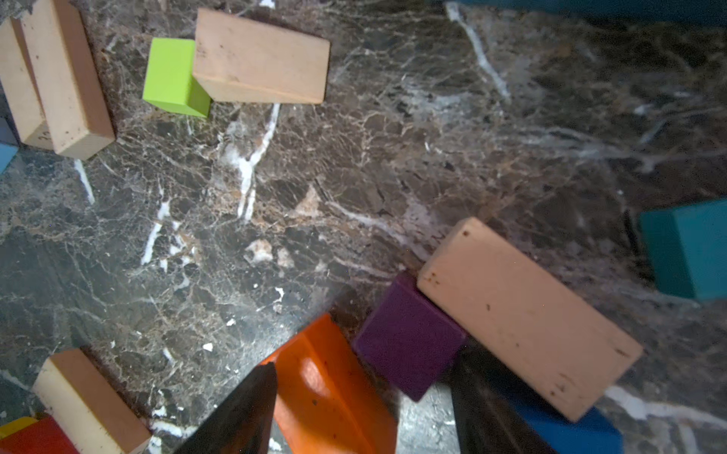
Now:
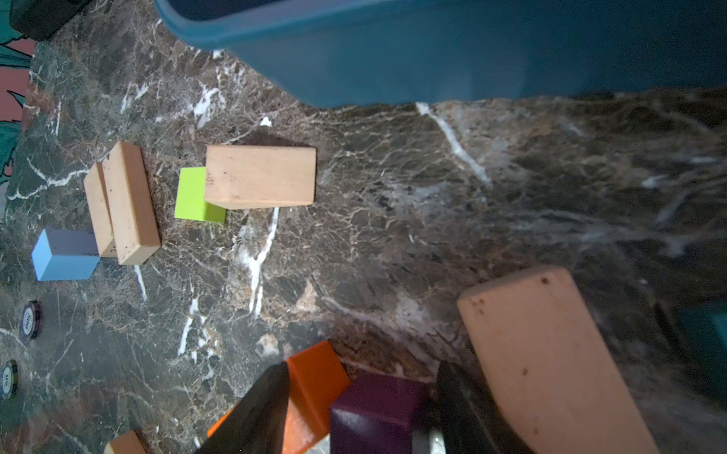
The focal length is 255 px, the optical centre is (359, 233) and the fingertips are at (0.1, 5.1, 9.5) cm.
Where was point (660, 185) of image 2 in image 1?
[647, 112]
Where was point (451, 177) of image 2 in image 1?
[473, 88]
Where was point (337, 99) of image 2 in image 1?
out of view
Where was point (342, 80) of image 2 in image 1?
out of view
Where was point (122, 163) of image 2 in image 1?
[56, 22]
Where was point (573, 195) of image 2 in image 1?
[579, 115]
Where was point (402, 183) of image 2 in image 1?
[423, 89]
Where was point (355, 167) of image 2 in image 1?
[373, 68]
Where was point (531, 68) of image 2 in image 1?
out of view
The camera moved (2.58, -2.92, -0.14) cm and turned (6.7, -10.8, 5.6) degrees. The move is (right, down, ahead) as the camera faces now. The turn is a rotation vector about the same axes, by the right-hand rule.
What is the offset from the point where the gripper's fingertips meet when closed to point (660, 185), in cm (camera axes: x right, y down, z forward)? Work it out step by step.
Match in image 1: (647, 112)
Lens distortion: small
Without the rotation = (647, 112) rotated by (-6.7, 10.8, -5.6) degrees = (745, 84)
Parallax in y = 84 - 185 = -101 px
Pixels from centre = 84 - 233 = -149 px
Depth = (focal length · move down - pixels from centre · move ahead) / parallax = (255 · (-2.92) - (-149) · (-0.14)) / (-101) = (-744.6 - 20.86) / (-101) = -765.46 / (-101) = 7.6 cm
Right of the camera = (x - centre x) · depth / focal length = (660 - 359) · 7.6 / 255 = 9.0 cm
Down from the camera = (y - centre y) · depth / focal length = (185 - 233) · 7.6 / 255 = -1.4 cm
Offset = (right, down, depth) - fingertips = (9.0, -1.4, 7.6) - (0.1, 5.1, 9.5) = (8.9, -6.5, -1.9) cm
Would the fingertips close on that exact spot? no
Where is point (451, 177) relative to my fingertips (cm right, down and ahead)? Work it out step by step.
Match in image 1: (473, 88)
Lens distortion: small
Without the rotation = (473, 88) rotated by (-6.7, 10.8, -5.6) degrees = (512, 100)
Parallax in y = 100 - 177 = -77 px
Pixels from centre = 100 - 233 = -133 px
Depth = (focal length · move down - pixels from centre · move ahead) / parallax = (255 · (-2.92) - (-133) · (-0.14)) / (-77) = (-744.6 - 18.62) / (-77) = -763.22 / (-77) = 9.9 cm
Right of the camera = (x - centre x) · depth / focal length = (451 - 359) · 9.9 / 255 = 3.6 cm
Down from the camera = (y - centre y) · depth / focal length = (177 - 233) · 9.9 / 255 = -2.2 cm
Offset = (right, down, depth) - fingertips = (3.6, -2.2, 9.9) - (0.1, 5.1, 9.5) = (3.5, -7.3, 0.4) cm
Would the fingertips close on that exact spot? no
